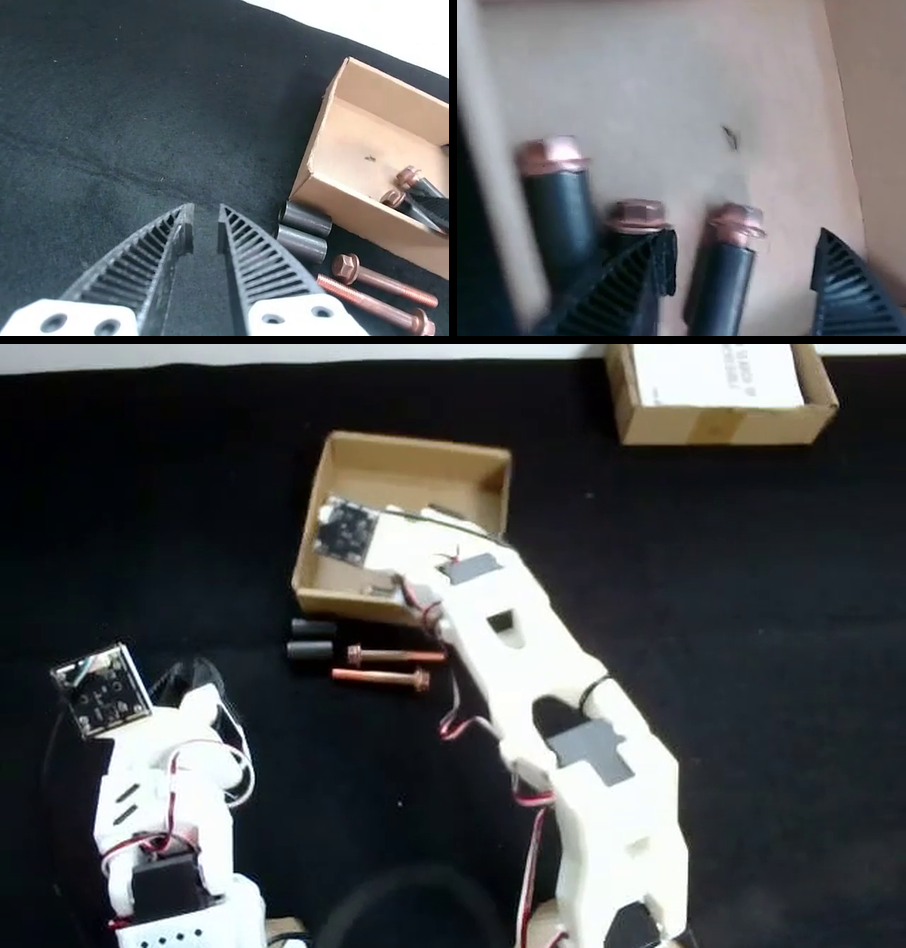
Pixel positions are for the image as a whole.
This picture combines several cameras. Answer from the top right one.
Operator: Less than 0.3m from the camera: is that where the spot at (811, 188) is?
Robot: Yes.
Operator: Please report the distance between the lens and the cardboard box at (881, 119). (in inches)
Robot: 7.5in, roughly.
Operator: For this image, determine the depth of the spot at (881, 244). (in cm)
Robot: It's roughly 20.9cm from the lens.
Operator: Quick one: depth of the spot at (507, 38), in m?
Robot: Looks like 0.133m.
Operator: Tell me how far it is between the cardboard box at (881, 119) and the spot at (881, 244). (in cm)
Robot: They're about 6.4cm apart.
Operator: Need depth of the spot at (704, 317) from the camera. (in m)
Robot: Estimated at 0.156m.
